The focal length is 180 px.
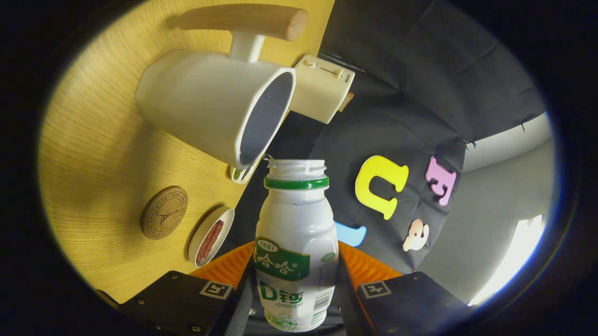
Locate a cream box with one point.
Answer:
(320, 87)

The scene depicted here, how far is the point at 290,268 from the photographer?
8.7 cm

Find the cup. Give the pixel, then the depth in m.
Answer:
[207,103], 0.063 m

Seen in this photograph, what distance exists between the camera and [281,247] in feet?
0.291

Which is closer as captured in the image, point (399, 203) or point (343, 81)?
point (343, 81)

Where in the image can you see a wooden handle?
(245, 21)

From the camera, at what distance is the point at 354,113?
2.478ft

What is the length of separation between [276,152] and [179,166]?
56.2cm

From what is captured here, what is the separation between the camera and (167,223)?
0.167m

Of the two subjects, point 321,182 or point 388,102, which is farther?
point 388,102

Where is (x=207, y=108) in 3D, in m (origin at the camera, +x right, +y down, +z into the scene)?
(-0.038, -0.029, 0.063)

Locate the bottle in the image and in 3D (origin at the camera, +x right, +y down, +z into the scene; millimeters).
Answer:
[297,241], at (-1, 46, 89)

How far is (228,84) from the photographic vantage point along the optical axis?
2.43 inches

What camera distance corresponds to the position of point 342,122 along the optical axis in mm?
751

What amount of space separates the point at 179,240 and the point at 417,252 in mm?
1072

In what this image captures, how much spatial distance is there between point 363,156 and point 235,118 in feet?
2.451

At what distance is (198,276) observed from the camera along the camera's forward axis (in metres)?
0.074

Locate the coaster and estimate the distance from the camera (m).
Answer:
(165, 212), 0.159 m

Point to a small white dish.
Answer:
[211,236]

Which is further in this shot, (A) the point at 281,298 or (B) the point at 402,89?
(B) the point at 402,89

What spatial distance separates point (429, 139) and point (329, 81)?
0.723 metres

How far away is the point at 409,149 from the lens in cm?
75.6

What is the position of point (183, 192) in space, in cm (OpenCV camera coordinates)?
(-14.8, 3.5, 19.1)
